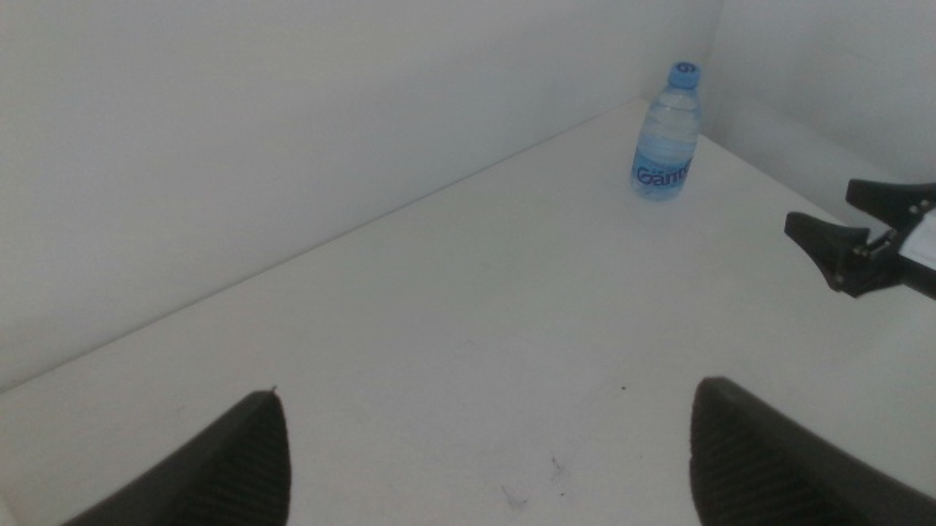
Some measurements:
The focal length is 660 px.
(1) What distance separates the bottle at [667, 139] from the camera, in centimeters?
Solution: 73.4 centimeters
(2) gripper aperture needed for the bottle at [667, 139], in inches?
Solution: 2.3 inches
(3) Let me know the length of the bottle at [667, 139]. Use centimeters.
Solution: 16.4 centimeters
